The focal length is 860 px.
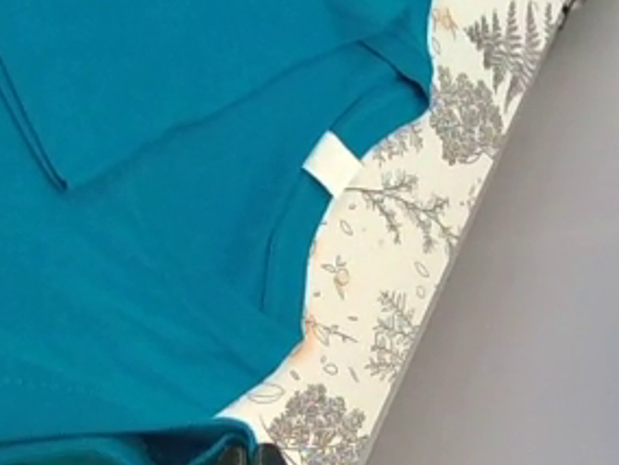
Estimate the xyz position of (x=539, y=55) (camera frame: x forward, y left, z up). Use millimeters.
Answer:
(542, -137, 104)

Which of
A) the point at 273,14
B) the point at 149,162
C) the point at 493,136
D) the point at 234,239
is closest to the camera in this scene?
the point at 149,162

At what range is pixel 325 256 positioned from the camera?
402mm

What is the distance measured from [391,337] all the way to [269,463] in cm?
30.0

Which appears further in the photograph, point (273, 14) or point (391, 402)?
point (391, 402)

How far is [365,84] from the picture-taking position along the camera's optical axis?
16.82 inches

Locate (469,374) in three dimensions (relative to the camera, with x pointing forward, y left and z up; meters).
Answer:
(0.443, -0.083, -0.074)

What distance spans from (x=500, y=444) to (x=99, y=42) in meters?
0.249

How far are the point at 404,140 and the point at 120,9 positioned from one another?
0.168 m

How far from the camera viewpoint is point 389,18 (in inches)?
16.88

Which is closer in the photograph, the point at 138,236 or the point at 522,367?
the point at 138,236

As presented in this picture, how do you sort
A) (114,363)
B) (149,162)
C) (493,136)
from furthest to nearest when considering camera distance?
(493,136) > (149,162) > (114,363)

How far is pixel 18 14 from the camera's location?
30.9cm

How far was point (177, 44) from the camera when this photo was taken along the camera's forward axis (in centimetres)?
35.4

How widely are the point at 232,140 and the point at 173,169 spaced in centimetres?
3.3

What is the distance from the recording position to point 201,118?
0.358 meters

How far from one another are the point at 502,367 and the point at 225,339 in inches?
6.14

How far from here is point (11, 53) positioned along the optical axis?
12.04 inches

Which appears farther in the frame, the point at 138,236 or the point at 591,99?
the point at 591,99

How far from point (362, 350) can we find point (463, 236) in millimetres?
115

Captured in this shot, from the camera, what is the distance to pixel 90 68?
326 millimetres

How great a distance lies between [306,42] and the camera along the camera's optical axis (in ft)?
1.320

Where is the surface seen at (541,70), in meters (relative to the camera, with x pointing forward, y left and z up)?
(0.599, -0.154, 0.105)
